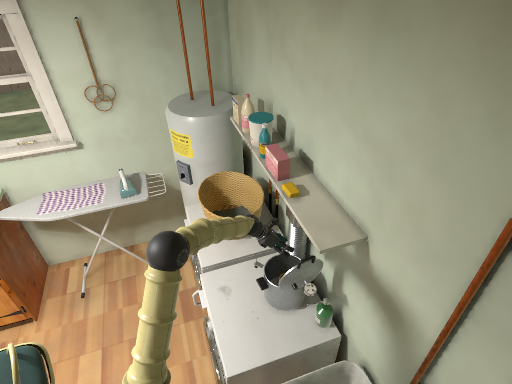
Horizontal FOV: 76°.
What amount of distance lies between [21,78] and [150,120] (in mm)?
853

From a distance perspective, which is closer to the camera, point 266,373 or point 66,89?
point 266,373

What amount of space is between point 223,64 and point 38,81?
1263mm

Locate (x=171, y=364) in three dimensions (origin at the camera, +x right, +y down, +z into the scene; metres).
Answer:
(-0.597, 1.218, 2.312)

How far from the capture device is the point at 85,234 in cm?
298.4

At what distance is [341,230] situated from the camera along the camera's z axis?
124.3 cm

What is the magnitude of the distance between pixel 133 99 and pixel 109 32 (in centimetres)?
46.4

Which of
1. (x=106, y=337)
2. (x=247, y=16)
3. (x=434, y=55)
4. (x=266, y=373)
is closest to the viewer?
(x=434, y=55)

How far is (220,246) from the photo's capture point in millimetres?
2044

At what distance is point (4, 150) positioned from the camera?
7.738ft

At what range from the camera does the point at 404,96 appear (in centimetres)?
89.0

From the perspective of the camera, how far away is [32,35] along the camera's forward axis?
202.9cm

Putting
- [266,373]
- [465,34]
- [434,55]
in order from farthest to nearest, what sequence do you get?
[266,373] > [434,55] > [465,34]

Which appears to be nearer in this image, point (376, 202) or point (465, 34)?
point (465, 34)

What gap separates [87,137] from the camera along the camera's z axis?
2.493 meters

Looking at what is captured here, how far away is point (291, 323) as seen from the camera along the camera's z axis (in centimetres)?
162.4

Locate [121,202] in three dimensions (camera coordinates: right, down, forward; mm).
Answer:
(-972, 76, 2367)

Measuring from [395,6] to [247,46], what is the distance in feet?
4.467

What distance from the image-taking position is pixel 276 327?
1.609 meters

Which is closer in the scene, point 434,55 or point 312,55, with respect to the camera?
point 434,55

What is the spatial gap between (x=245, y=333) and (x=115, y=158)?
1.806 metres

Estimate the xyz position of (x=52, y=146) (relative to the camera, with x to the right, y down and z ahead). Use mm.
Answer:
(-1485, -332, 2390)

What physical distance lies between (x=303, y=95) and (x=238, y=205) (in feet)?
3.535
